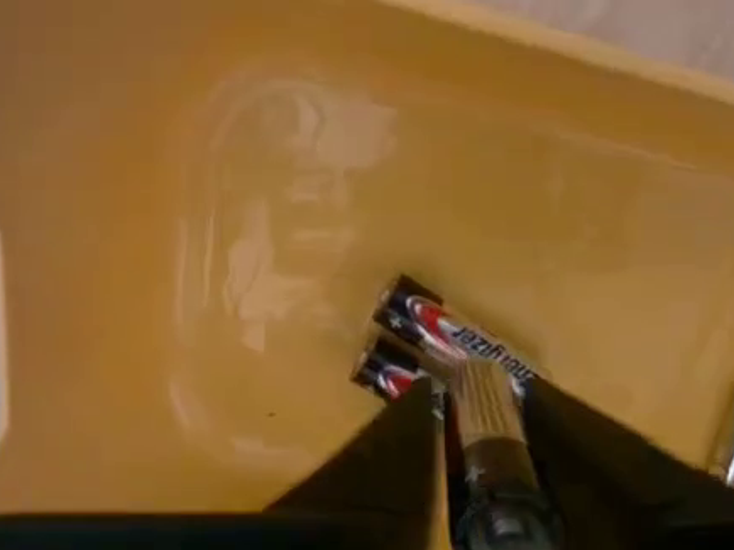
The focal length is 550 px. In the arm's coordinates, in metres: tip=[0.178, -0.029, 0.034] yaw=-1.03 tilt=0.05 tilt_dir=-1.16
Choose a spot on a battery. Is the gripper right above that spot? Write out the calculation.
Battery: pixel (479, 444)
Where the gripper would land: (480, 407)
Error right in the picture: about -0.004 m
Error up in the picture: about 0.008 m, after correcting for the viewing angle (in raw pixels, the point is below the landing spot)
Picture right, in the arm's axes = (cos(yaw), sin(yaw)) = (cos(-1.03), sin(-1.03)) = (0.515, -0.857)
Picture up, in the arm's axes = (-sin(yaw), cos(yaw)) = (0.857, 0.515)
Move = error right * picture right + error up * picture up = -0.004 * (0.515, -0.857) + 0.008 * (0.857, 0.515) = (0.005, 0.008) m
New position = tip + move = (0.178, -0.029) + (0.005, 0.008) = (0.183, -0.021) m
Length of the move = sqrt(0.005^2 + 0.008^2) = 0.009 m
Lined up (within 0.02 m)? 0.009 < 0.02, so yes
